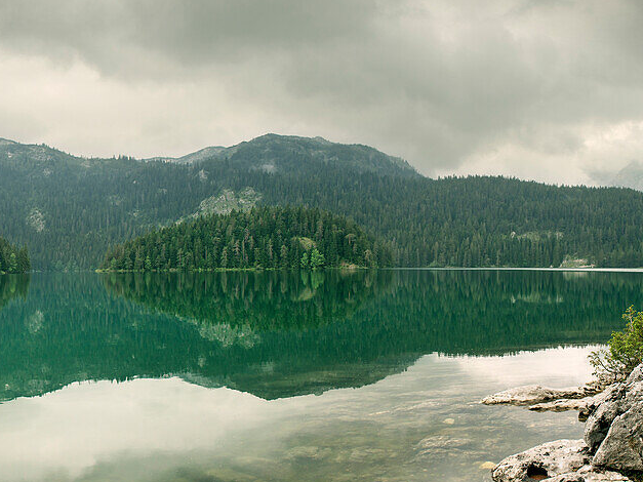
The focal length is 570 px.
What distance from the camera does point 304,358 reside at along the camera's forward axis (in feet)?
105

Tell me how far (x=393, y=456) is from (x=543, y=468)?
368cm

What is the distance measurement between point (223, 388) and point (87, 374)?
7.45 metres

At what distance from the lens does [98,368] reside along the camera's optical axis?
28.1 metres

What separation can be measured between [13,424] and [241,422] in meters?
7.80

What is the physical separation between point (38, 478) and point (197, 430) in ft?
18.6

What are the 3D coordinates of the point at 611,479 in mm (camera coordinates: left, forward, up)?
(-6467, 13889, -5425)

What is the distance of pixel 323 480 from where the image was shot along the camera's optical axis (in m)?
14.1

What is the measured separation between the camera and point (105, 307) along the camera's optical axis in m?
62.7

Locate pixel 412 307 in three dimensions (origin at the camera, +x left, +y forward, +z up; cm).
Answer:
(-962, 6396, -728)

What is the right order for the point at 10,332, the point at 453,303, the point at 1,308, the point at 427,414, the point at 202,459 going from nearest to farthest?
the point at 202,459 < the point at 427,414 < the point at 10,332 < the point at 1,308 < the point at 453,303

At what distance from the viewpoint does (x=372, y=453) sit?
16.3 meters

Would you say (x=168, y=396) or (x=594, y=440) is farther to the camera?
(x=168, y=396)

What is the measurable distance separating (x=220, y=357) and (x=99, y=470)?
698 inches

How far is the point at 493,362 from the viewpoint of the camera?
3253 centimetres

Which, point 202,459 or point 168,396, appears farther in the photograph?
point 168,396

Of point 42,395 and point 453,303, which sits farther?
point 453,303

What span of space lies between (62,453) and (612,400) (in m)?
15.2

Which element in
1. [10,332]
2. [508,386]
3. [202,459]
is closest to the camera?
[202,459]

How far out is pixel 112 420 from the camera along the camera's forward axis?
1892 cm

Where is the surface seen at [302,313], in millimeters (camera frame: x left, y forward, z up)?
(2096, 56471, -7198)

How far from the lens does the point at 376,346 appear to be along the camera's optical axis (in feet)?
120

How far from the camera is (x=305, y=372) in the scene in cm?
2815
